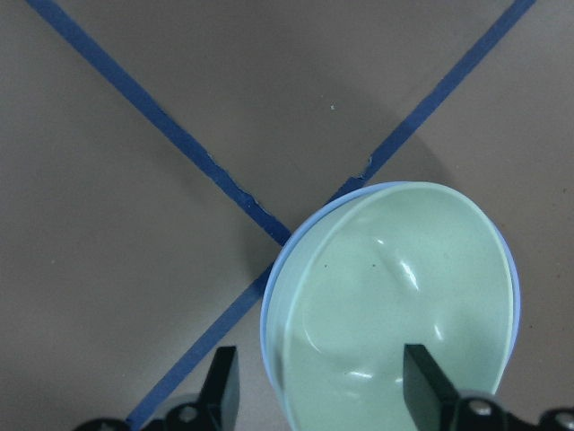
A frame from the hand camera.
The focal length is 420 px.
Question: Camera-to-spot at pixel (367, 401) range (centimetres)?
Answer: 22.5 centimeters.

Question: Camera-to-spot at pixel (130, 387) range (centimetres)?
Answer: 24.2 centimeters.

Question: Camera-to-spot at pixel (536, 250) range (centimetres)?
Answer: 28.2 centimeters.

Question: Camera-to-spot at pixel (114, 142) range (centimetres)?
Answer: 22.5 centimeters.

